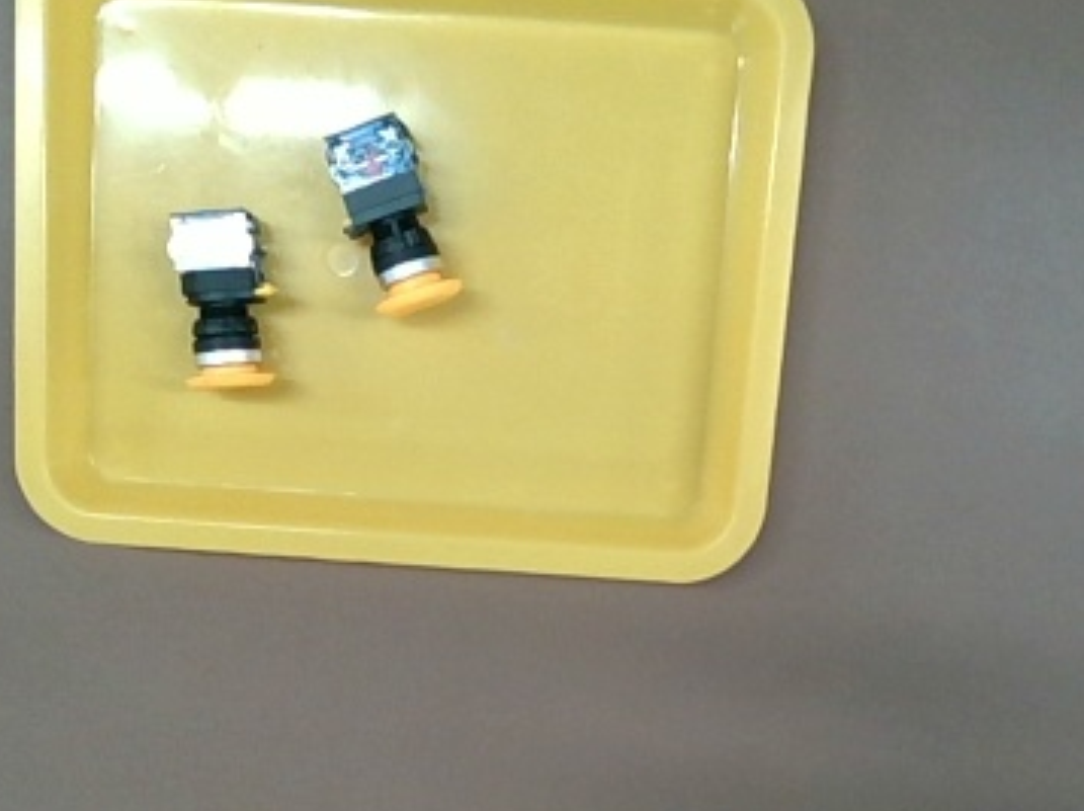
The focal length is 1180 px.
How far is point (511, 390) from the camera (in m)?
0.539
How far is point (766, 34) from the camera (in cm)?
49.2
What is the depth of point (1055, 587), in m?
0.548
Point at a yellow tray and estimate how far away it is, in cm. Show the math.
Position in the image: (414, 530)
Edge pixels: (15, 222), (791, 275)
Apparent size = sqrt((791 - 15)^2 + (275 - 222)^2) = 778 px
Physical size ≈ 33.6 cm
Depth = focal length * physical size / apparent size = 1180 * 33.6 / 778 = 51.0 cm
